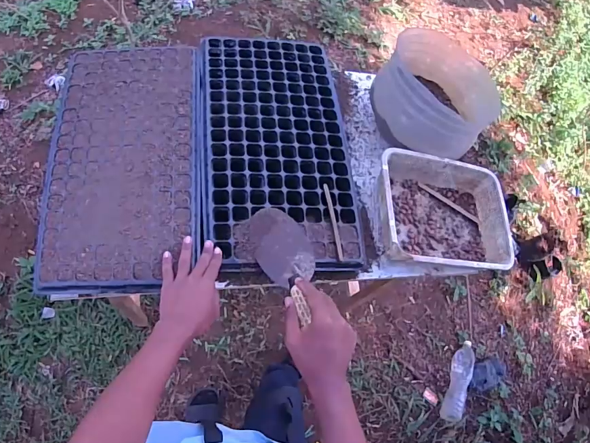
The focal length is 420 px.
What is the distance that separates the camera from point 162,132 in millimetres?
719

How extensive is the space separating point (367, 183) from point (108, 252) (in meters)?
0.508

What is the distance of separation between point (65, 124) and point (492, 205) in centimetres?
87.2

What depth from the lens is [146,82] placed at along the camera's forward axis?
29.72 inches

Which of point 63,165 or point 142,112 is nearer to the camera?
point 63,165

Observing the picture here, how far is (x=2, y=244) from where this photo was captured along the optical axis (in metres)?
1.210

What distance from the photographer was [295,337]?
1.642ft

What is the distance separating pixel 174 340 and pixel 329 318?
19.4cm

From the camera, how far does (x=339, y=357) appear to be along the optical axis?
18.79 inches

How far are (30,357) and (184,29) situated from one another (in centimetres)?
158.3

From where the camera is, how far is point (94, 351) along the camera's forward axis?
1226 millimetres

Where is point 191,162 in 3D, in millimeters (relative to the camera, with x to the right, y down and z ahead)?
(-177, -106, 707)

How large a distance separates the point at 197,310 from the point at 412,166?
513mm

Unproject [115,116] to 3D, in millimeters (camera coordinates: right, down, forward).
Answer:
(-325, -207, 711)

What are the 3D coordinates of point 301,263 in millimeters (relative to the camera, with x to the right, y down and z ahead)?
(10, 63, 629)

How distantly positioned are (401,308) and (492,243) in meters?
0.745

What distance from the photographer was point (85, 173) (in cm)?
65.4

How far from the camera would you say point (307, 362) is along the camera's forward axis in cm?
48.4

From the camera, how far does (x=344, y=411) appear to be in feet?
1.472
